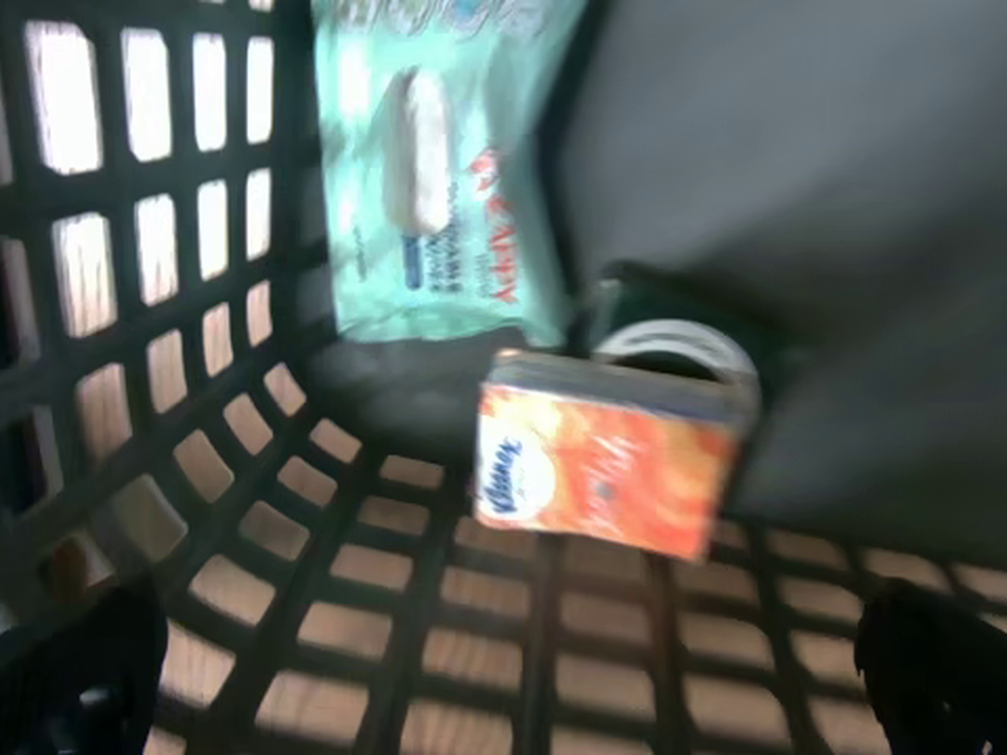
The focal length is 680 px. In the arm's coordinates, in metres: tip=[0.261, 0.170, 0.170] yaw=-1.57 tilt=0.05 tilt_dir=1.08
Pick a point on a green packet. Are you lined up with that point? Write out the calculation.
Green packet: pixel (435, 66)
Spot straight below the gripper: (542, 320)
Offset right in the image ≈ -0.029 m
Offset up in the image ≈ 0.070 m
Image right, in the arm's axes = (cos(yaw), sin(yaw)) = (cos(-1.57), sin(-1.57)) = (0.001, -1.000)
Image up, in the arm's axes = (-sin(yaw), cos(yaw)) = (1.000, 0.001)
Move = offset right × image right + offset up × image up = -0.029 × (0.001, -1.000) + 0.070 × (1.000, 0.001) = (0.070, 0.029) m
Goal = tip + move = (0.261, 0.170) + (0.070, 0.029) = (0.331, 0.199) m
Length of the move = √(0.070² + 0.029²) = 0.076 m
Lined up (within 0.02 m)? 0.076 ≥ 0.02, so no
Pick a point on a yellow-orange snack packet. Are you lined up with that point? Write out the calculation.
Yellow-orange snack packet: pixel (609, 439)
Spot straight below the gripper: (542, 320)
Offset right in the image ≈ 0.021 m
Offset up in the image ≈ -0.029 m
Image right, in the arm's axes = (cos(yaw), sin(yaw)) = (cos(-1.57), sin(-1.57)) = (0.001, -1.000)
Image up, in the arm's axes = (-sin(yaw), cos(yaw)) = (1.000, 0.001)
Move = offset right × image right + offset up × image up = 0.021 × (0.001, -1.000) + (-0.029) × (1.000, 0.001) = (-0.029, -0.021) m
Goal = tip + move = (0.261, 0.170) + (-0.029, -0.021) = (0.232, 0.149) m
Length of the move = √((-0.029)² + (-0.021)²) = 0.036 m
Lined up (within 0.02 m)? 0.036 ≥ 0.02, so no
